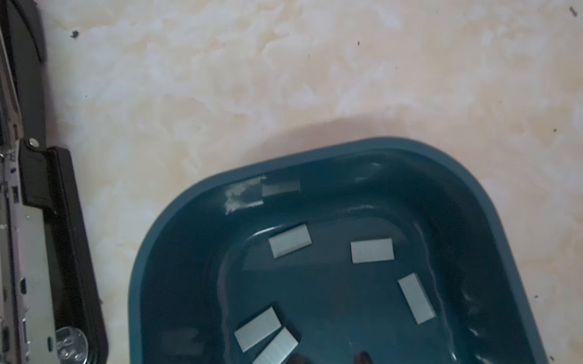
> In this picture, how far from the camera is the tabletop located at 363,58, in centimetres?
22.0
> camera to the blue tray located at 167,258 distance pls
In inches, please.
5.7
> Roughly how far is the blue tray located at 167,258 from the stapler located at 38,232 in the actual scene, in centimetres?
10.8
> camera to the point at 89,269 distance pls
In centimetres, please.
20.7
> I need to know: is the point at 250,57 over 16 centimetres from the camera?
Yes.
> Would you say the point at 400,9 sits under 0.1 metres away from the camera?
No.
